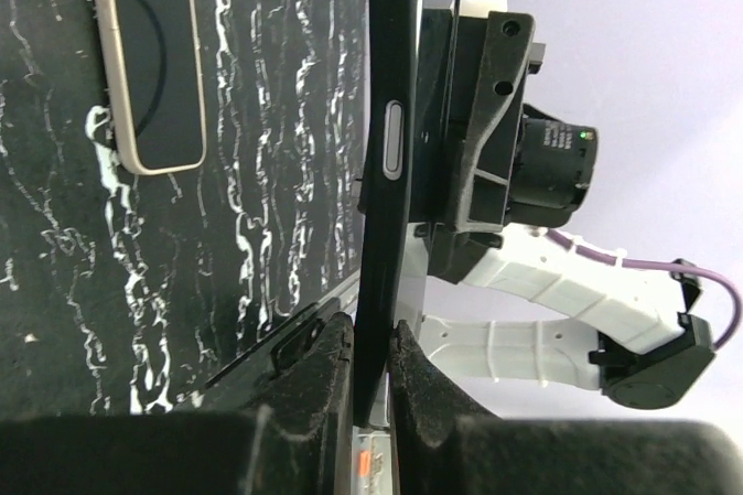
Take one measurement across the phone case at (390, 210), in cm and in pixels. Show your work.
Physical size ≈ 1.1 cm
Opposite edges: (361, 209), (408, 211)
Size in the image = √((408 − 361)² + (211 − 209)²) = 47 px
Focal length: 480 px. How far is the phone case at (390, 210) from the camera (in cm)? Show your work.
Distance = focal length × physical size / size in the image = 480 × 1.1 / 47 = 11.2 cm
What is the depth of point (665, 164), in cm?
69.8
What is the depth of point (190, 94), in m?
0.337
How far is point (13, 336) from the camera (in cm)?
23.3
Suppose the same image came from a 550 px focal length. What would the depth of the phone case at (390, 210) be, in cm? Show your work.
Distance = focal length × physical size / size in the image = 550 × 1.1 / 47 = 12.9 cm
